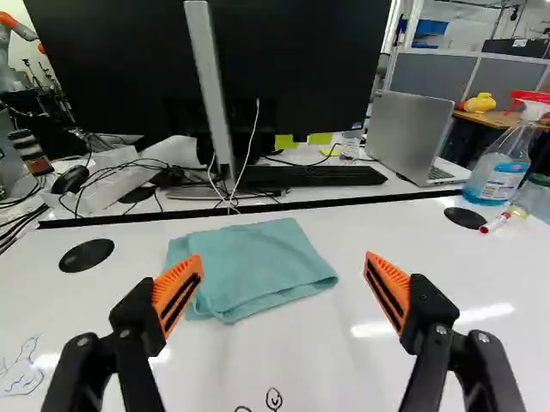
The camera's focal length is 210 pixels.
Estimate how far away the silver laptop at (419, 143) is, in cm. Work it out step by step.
Real size ≈ 23.0 cm
Edge pixels: (414, 183), (427, 97)
Size in pixels = √((427 - 414)² + (183 - 97)²) = 87 px
Depth = focal length · real size / size in pixels = 210 · 23.0 / 87 = 55.5 cm
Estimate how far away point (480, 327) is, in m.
0.278
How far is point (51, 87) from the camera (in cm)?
307.0
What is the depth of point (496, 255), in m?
0.387
